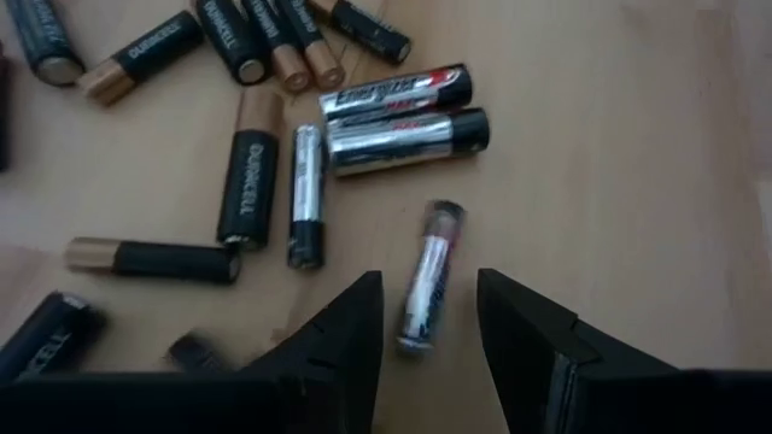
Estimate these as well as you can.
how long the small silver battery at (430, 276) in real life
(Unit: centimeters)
4.5 centimeters

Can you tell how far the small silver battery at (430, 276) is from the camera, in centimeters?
10.7 centimeters

